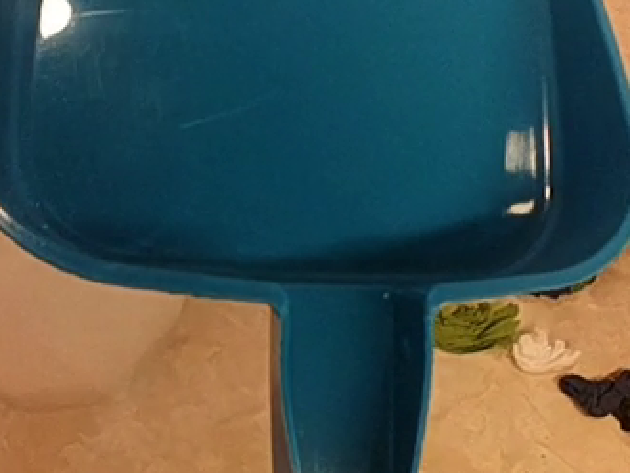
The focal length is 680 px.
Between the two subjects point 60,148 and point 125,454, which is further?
point 125,454

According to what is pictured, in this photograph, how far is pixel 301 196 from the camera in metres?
0.11

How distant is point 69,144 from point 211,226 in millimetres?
27

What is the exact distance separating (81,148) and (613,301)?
0.49 meters

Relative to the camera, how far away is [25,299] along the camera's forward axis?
0.22 meters

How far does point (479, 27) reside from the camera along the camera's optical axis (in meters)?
0.13

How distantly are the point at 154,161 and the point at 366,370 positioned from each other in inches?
1.87

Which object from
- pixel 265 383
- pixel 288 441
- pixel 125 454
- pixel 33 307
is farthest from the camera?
pixel 265 383

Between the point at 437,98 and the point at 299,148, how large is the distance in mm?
30

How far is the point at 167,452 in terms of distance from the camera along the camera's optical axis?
401 millimetres

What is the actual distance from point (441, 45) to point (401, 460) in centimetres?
7.9

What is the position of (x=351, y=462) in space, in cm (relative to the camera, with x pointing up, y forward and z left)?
(-3.0, 8.7, -0.5)

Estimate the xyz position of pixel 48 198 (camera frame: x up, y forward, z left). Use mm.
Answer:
(6, 100, 42)

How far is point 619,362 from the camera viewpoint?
0.48 metres

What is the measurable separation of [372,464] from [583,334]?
1.476 feet

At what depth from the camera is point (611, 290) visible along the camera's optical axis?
514 millimetres

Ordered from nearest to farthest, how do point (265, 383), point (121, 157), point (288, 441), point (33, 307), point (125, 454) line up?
point (288, 441) < point (121, 157) < point (33, 307) < point (125, 454) < point (265, 383)

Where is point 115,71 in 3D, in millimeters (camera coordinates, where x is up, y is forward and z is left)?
(27, 107, 33)

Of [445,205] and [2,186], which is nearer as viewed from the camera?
[2,186]

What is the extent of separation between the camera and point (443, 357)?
1.516 feet

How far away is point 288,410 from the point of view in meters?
0.09

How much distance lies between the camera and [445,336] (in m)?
0.46

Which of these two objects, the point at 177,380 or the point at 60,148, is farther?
the point at 177,380
